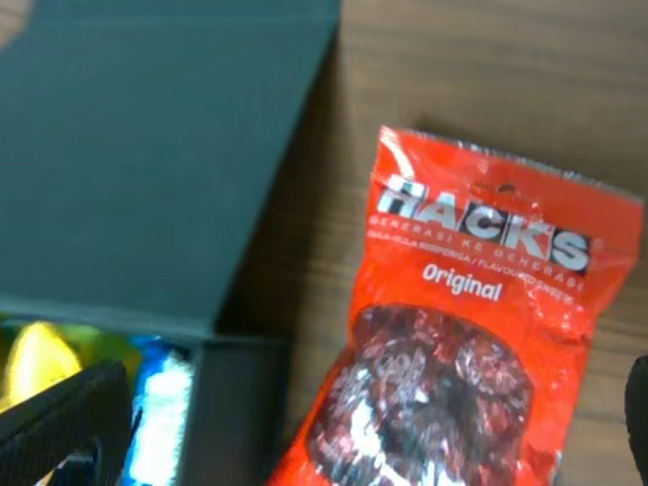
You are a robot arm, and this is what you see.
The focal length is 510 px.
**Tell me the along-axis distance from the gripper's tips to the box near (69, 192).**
Depth-wise, along the approach, the box lies in front of the fingers by 12.0 cm.

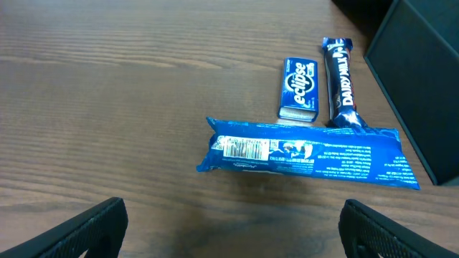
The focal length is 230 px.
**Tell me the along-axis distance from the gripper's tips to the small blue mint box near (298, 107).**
Depth-wise, along the approach, the small blue mint box lies in front of the fingers by 14.9 cm.

